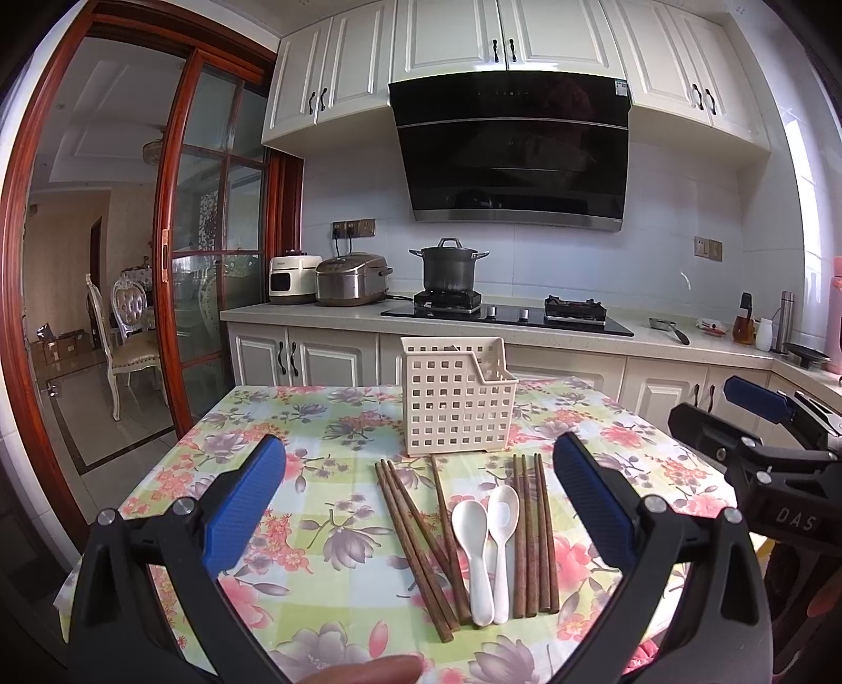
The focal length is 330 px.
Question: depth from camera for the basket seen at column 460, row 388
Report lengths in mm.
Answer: Approximately 400 mm.

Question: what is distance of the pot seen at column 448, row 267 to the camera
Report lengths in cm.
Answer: Approximately 110.5 cm.

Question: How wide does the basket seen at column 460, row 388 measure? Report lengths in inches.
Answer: Approximately 5.7 in.

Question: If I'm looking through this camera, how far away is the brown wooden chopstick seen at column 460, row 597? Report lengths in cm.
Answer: Approximately 19.7 cm.

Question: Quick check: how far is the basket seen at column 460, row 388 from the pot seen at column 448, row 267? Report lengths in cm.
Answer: Approximately 77.9 cm.

